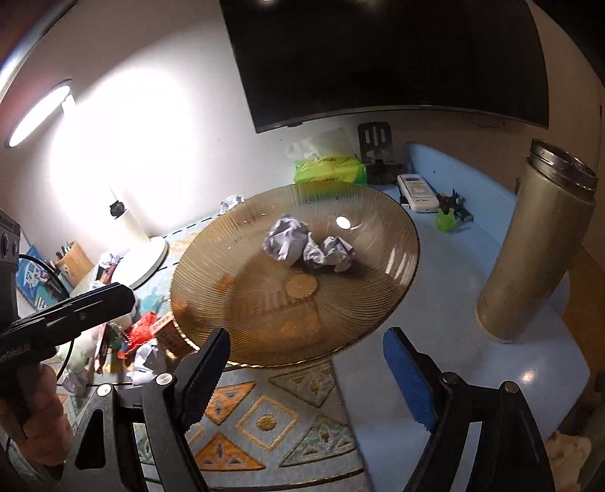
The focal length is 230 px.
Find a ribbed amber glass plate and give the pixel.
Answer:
[234, 302]

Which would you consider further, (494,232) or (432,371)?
(494,232)

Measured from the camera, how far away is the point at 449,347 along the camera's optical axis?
188mm

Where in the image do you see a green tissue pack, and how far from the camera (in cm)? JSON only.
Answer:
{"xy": [331, 170], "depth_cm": 39.0}

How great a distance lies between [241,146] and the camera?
0.411m

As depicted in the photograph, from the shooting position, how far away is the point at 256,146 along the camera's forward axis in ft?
1.371

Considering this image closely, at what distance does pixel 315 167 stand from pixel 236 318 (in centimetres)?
30.0

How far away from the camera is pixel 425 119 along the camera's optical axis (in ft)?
1.309

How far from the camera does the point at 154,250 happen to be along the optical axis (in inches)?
16.30

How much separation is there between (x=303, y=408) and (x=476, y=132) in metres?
0.726

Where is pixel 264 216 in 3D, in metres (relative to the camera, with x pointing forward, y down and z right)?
(0.342, -0.078, -0.062)

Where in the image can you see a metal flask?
(537, 246)

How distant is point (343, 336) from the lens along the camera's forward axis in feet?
0.702

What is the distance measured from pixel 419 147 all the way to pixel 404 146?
39 millimetres

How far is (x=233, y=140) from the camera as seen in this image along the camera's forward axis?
1.305ft

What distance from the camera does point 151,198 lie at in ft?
1.397

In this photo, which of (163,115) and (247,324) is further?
(163,115)

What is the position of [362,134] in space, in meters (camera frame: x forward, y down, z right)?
(0.403, -0.268, 0.116)

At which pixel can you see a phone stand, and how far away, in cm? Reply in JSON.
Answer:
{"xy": [374, 141], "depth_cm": 40.1}

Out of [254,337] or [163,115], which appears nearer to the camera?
[254,337]

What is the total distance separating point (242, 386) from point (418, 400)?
0.613 ft

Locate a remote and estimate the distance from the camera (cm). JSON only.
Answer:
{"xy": [416, 193], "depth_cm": 36.5}
